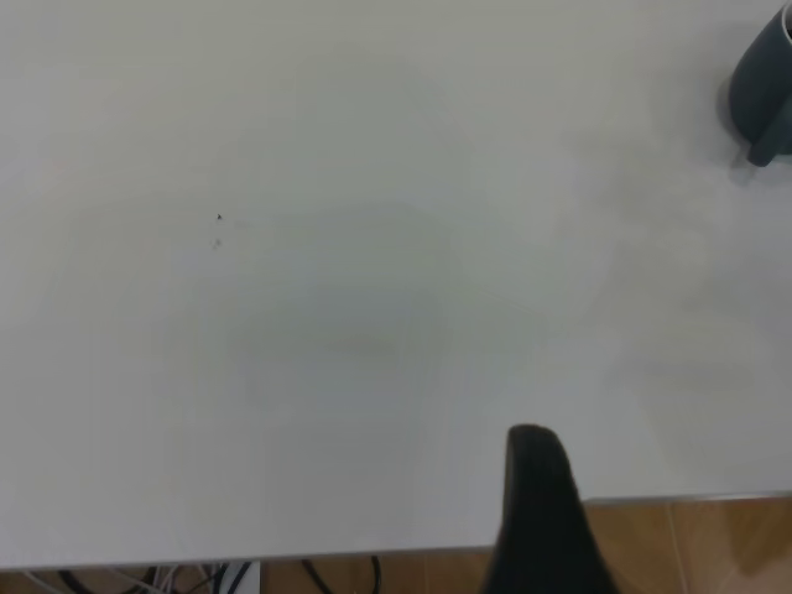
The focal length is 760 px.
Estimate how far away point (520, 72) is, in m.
0.589
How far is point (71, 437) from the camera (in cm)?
46.6
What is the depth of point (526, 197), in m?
0.546
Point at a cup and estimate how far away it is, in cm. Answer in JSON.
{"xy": [762, 88], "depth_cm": 52.8}
